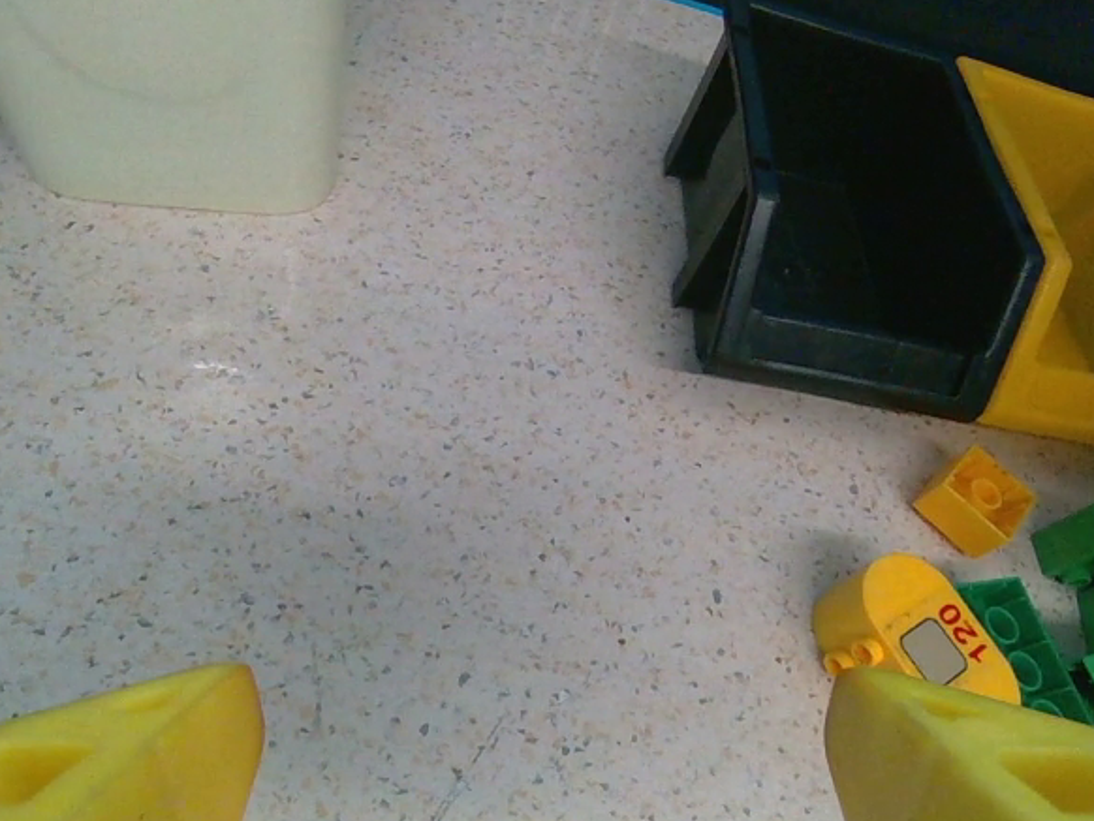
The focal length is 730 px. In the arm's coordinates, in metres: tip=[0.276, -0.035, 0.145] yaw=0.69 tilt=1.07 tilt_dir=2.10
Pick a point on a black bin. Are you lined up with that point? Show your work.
Black bin: pixel (863, 265)
Going straight down, the gripper lands at: (416, 815)
Error right in the image ≈ 0.203 m
Error up in the image ≈ 0.255 m
Image right, in the arm's axes = (cos(yaw), sin(yaw)) = (cos(0.69), sin(0.69)) = (0.771, 0.637)
Image up, in the arm's axes = (-sin(yaw), cos(yaw)) = (-0.637, 0.771)
Move = error right · image right + error up · image up = 0.203 · (0.771, 0.637) + 0.255 · (-0.637, 0.771) = (-0.006, 0.326) m
Target = tip + move = (0.276, -0.035) + (-0.006, 0.326) = (0.270, 0.291) m
Length of the move = √((-0.006)² + 0.326²) = 0.326 m
Lined up (within 0.02 m)? 0.326 ≥ 0.02, so no
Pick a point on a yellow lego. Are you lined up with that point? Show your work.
Yellow lego: pixel (897, 617)
Going straight down, the gripper lands at: (416, 815)
Error right in the image ≈ 0.146 m
Error up in the image ≈ 0.059 m
Image right, in the arm's axes = (cos(yaw), sin(yaw)) = (cos(0.69), sin(0.69)) = (0.771, 0.637)
Image up, in the arm's axes = (-sin(yaw), cos(yaw)) = (-0.637, 0.771)
Move = error right · image right + error up · image up = 0.146 · (0.771, 0.637) + 0.059 · (-0.637, 0.771) = (0.075, 0.138) m
Target = tip + move = (0.276, -0.035) + (0.075, 0.138) = (0.351, 0.103) m
Length of the move = √(0.075² + 0.138²) = 0.157 m
Lined up (within 0.02 m)? 0.157 ≥ 0.02, so no
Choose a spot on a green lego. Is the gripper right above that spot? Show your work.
Green lego: pixel (1085, 547)
Going straight down, the gripper lands at: (416, 815)
Error right in the image ≈ 0.249 m
Error up in the image ≈ 0.098 m
Image right, in the arm's axes = (cos(yaw), sin(yaw)) = (cos(0.69), sin(0.69)) = (0.771, 0.637)
Image up, in the arm's axes = (-sin(yaw), cos(yaw)) = (-0.637, 0.771)
Move = error right · image right + error up · image up = 0.249 · (0.771, 0.637) + 0.098 · (-0.637, 0.771) = (0.130, 0.234) m
Target = tip + move = (0.276, -0.035) + (0.130, 0.234) = (0.406, 0.199) m
Length of the move = √(0.130² + 0.234²) = 0.268 m
Lined up (within 0.02 m)? 0.268 ≥ 0.02, so no
